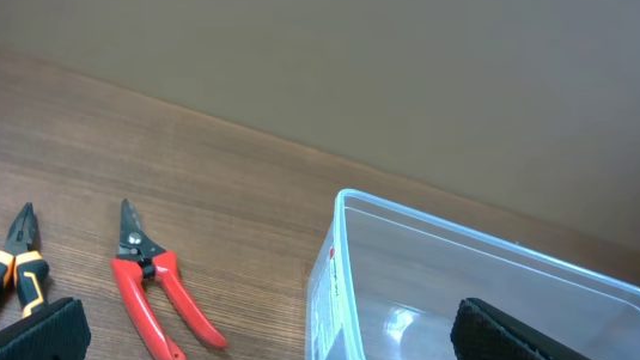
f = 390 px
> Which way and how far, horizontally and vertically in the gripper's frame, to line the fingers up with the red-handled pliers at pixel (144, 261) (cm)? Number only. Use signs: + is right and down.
-10.3, 12.2
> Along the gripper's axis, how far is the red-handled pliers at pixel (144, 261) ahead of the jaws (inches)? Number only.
7.0
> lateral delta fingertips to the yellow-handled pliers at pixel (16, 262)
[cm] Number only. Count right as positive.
-17.4
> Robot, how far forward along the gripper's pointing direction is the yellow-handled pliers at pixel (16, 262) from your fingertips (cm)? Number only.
13.8
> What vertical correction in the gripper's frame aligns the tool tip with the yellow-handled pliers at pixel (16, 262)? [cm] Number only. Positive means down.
9.3
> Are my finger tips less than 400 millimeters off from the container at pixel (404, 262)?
Yes.
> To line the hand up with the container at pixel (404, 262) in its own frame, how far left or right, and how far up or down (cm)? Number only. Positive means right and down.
11.8, 14.8
